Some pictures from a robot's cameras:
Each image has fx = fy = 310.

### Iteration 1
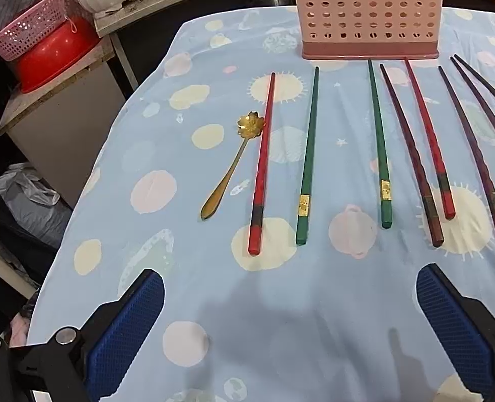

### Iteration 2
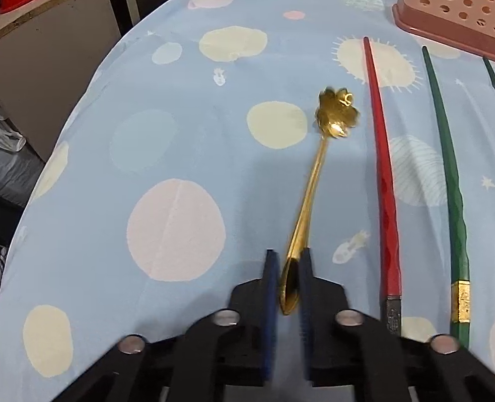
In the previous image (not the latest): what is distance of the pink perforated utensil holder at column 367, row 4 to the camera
Somewhere near 11.4 in.
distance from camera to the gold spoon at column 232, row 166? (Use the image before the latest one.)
It's roughly 10.8 in from the lens.
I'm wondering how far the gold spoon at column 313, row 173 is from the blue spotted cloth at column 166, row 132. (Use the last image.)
About 3.3 in.
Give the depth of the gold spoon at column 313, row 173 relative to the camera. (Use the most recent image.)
Somewhere near 6.0 in.
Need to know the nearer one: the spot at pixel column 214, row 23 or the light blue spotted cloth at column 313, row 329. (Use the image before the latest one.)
Looks like the light blue spotted cloth at column 313, row 329.
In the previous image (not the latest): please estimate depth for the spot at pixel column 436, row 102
Looks like 10.6 in.
